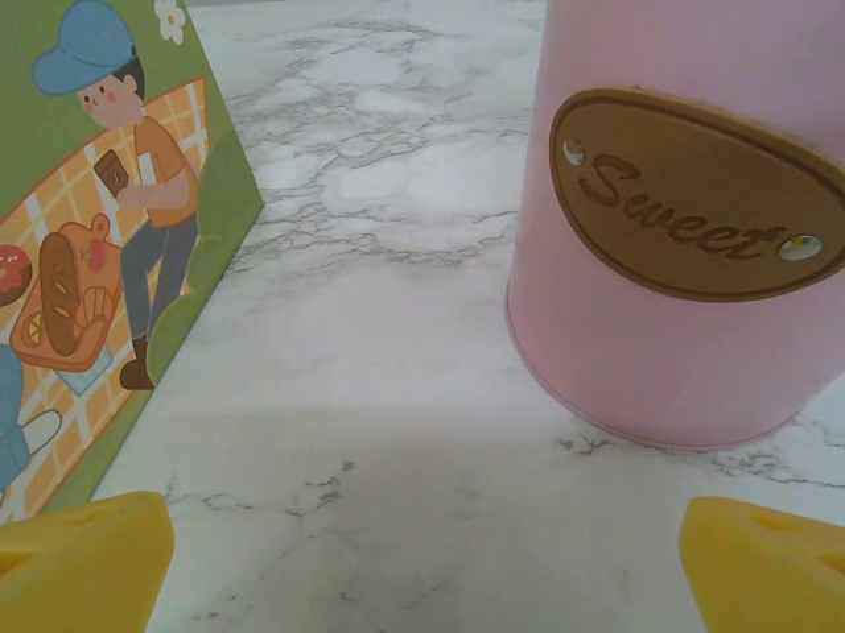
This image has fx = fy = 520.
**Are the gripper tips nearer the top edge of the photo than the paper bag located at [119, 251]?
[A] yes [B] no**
[B]

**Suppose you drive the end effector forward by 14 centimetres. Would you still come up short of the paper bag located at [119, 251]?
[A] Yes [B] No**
[B]

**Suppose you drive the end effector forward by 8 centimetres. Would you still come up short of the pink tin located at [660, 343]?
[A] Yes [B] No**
[B]

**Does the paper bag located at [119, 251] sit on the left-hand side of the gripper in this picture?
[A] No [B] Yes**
[B]

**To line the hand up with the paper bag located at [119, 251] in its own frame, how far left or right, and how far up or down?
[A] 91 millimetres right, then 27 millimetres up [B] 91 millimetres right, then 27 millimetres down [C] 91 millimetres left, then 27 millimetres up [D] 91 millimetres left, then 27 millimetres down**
[C]

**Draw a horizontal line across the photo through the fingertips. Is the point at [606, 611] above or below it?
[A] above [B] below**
[B]

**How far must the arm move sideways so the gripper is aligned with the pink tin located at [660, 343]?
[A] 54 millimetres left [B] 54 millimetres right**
[B]

